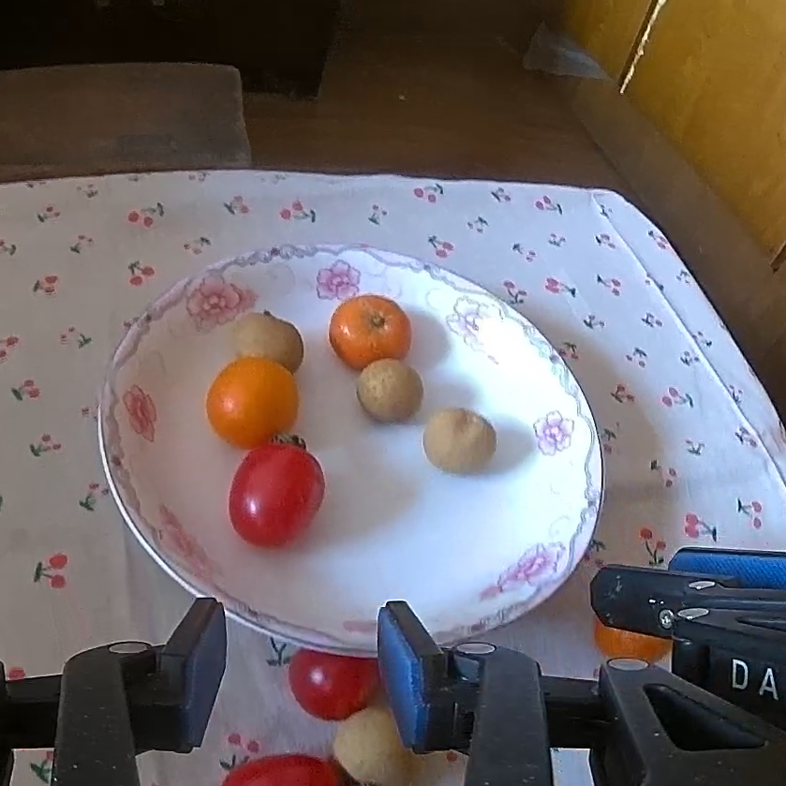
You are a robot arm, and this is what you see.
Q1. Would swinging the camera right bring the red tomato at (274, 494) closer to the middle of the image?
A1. No.

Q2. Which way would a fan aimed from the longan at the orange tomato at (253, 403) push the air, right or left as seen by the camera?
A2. Left.

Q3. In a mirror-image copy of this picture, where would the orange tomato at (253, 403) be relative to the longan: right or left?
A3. Right.

